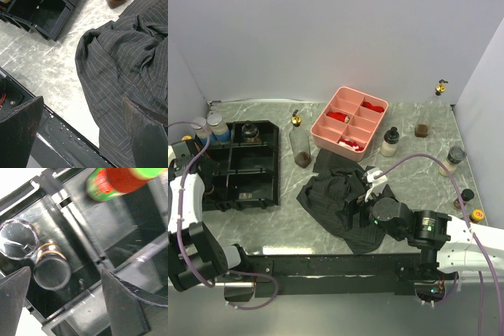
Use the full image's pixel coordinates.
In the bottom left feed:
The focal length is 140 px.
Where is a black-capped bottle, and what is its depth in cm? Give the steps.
Pixel: (51, 271)
Opposite edges: (33, 276), (66, 259)
Apparent span = √((66 − 33)² + (276 − 259)²) = 37 px
Physical span ≈ 4.0 cm
Depth = focal length × physical span ÷ apparent span = 140 × 4.0 ÷ 37 = 15.1 cm
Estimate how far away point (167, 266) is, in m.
0.259
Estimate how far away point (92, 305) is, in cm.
29.1
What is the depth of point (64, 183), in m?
0.235
